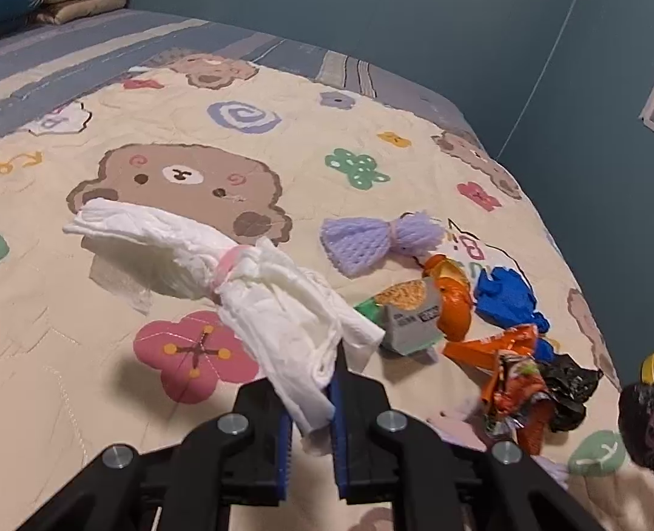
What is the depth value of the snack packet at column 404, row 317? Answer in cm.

27.7 cm.

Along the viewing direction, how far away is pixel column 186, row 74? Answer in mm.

604 mm.

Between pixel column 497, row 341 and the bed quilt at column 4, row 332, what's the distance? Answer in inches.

14.8 in.

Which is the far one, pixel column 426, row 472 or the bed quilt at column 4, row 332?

The bed quilt at column 4, row 332.

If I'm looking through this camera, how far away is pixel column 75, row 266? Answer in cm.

24.4 cm.

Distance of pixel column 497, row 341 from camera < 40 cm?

Yep.

